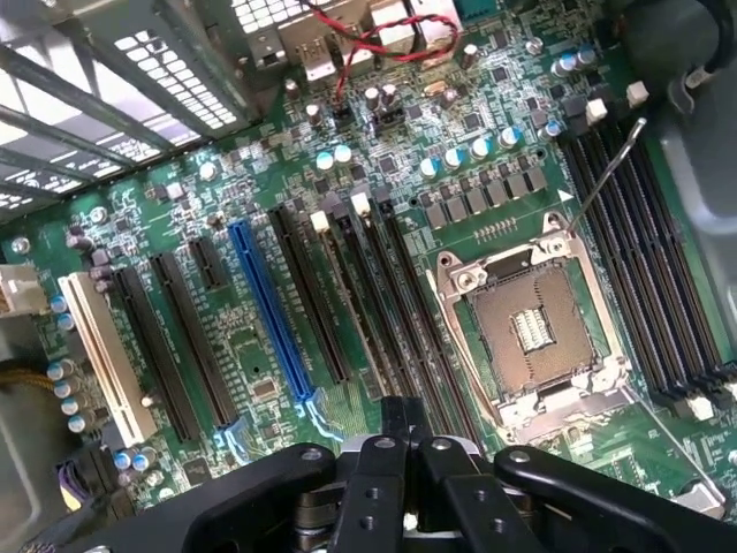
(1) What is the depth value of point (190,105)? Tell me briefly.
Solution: 17.6 cm.
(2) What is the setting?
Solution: It is the inside of an open computer case, with a motherboard in view.
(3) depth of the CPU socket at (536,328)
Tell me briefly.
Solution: Around 22.3 cm.
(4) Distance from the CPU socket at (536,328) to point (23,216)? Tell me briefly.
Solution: ~25.9 cm
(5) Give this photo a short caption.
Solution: Robot gripper above a computer motherboard
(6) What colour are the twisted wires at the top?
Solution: Red and black
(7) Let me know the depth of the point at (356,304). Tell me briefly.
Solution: 22.2 cm.
